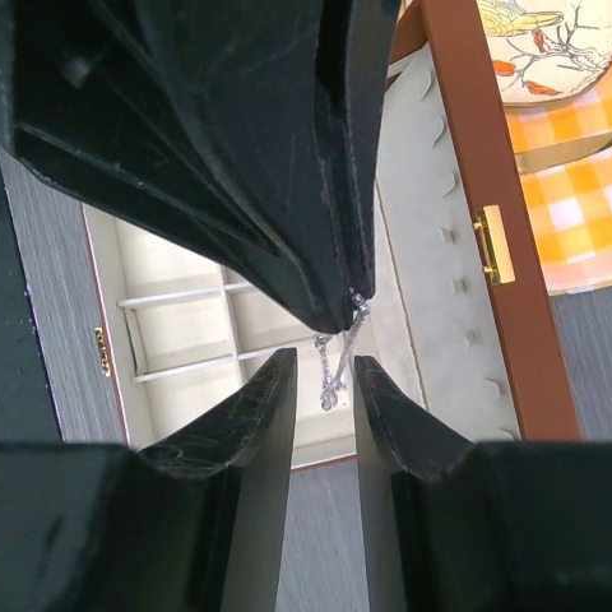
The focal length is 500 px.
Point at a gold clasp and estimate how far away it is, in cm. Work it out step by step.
Pixel: (499, 267)
Edge pixels: (484, 208), (501, 284)
Size in the image = sqrt((501 - 484)**2 + (284 - 208)**2) = 78 px
Physical size ~ 3.1 cm
Depth = focal length * physical size / size in the image = 500 * 3.1 / 78 = 19.9 cm
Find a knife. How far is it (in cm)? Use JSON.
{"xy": [536, 160], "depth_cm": 43.8}
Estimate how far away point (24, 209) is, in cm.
41.1
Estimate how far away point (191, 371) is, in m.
0.408
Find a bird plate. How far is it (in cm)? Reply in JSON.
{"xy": [552, 47], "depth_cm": 43.8}
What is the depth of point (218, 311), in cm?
41.2
